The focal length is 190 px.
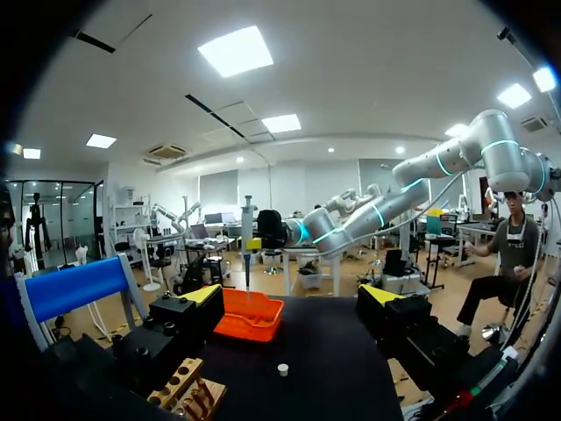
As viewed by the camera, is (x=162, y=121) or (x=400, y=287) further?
(x=162, y=121)

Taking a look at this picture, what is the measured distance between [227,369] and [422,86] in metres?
2.937

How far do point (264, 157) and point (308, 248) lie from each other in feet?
11.711

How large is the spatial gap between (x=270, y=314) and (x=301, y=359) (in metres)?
0.213

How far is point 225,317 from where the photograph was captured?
0.415 meters

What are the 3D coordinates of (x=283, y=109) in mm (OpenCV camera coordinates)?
(-78, -1651, 2439)

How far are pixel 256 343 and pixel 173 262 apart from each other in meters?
4.076

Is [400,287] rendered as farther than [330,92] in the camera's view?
No

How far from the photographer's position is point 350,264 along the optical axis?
345.3 cm

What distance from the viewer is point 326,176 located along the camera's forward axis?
16.742ft

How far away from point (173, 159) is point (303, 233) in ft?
15.436

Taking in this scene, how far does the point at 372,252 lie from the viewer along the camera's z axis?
425.0cm

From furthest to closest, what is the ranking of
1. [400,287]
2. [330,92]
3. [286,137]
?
[286,137], [330,92], [400,287]

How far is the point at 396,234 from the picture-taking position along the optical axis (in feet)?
12.746

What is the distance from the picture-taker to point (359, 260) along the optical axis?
3.713 meters

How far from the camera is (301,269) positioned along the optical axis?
2540mm

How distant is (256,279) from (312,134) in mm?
2946

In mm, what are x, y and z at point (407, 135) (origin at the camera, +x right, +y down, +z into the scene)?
(2522, -1789, 3084)

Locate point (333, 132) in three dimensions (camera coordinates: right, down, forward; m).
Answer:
(0.905, -1.751, 3.404)

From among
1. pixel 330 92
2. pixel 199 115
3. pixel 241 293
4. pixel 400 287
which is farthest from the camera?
pixel 199 115

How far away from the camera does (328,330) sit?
458mm

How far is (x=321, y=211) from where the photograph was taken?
0.618 metres

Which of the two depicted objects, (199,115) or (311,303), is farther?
(199,115)
